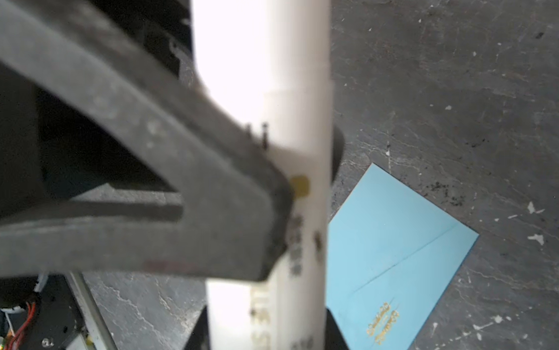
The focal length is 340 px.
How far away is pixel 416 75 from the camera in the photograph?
0.372 meters

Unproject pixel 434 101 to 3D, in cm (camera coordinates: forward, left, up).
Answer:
(35.9, -16.6, 7.5)

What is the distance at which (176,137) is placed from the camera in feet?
0.152

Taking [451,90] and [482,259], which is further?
[451,90]

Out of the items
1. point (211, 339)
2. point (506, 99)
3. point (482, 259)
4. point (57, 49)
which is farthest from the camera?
point (506, 99)

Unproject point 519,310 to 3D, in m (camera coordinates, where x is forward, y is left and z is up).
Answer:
(0.291, -0.193, -0.100)

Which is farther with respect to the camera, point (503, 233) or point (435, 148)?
point (435, 148)

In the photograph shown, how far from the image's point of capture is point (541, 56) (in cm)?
34.3

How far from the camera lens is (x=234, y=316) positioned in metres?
0.064

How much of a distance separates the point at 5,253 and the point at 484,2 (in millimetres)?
473

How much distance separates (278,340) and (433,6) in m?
0.437

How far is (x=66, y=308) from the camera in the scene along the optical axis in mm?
390

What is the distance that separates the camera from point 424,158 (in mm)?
345

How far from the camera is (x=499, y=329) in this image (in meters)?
0.291

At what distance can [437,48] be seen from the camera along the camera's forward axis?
1.233 ft

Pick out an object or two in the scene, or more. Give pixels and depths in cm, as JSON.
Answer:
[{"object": "white glue stick", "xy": [262, 38], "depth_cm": 4.7}]

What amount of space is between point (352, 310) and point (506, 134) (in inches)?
8.55

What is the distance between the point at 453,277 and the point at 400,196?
0.077 meters
